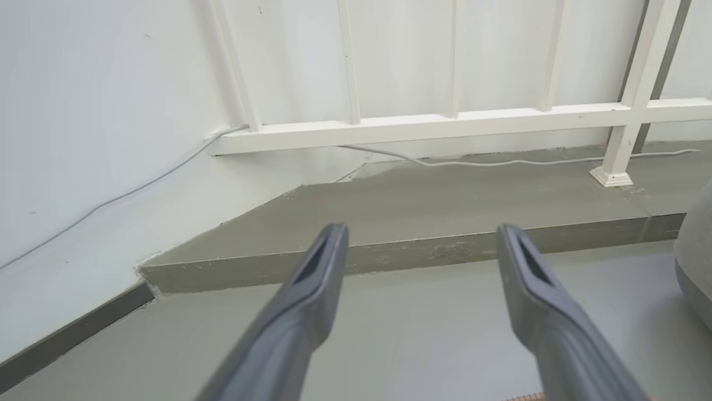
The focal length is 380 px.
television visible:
N.
point x=640, y=204 camera depth (m):
0.71
white railing pixel:
x=456, y=116
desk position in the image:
No desk visible.
point x=121, y=72 to point x=634, y=330 straight line (m):
0.91
